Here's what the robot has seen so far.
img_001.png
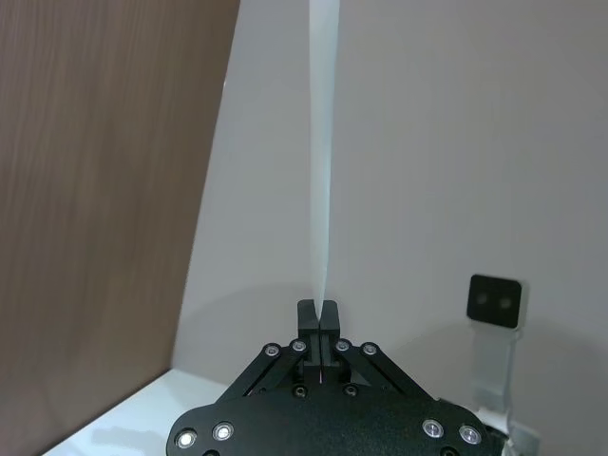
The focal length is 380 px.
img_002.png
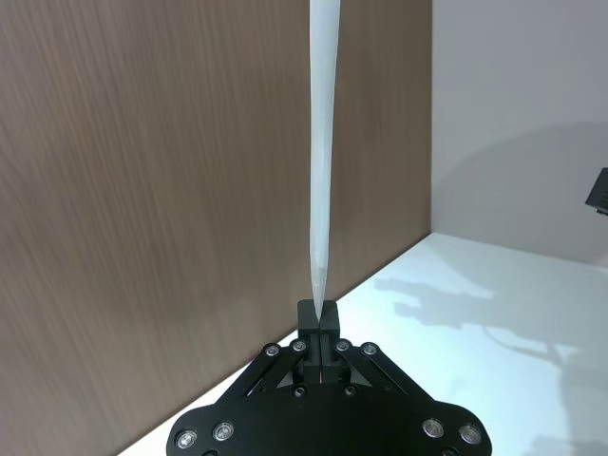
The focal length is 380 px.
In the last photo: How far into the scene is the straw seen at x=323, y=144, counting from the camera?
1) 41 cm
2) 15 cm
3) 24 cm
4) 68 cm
2)
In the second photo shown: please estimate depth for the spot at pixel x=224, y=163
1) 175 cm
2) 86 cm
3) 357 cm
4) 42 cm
4)
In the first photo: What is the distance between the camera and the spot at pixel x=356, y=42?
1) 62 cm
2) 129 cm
1)
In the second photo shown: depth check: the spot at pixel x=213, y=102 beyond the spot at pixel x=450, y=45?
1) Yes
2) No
2)
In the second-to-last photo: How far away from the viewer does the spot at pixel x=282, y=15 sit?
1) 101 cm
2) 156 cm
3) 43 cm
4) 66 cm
4)
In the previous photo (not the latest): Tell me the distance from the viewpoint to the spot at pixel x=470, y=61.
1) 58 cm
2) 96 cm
1)
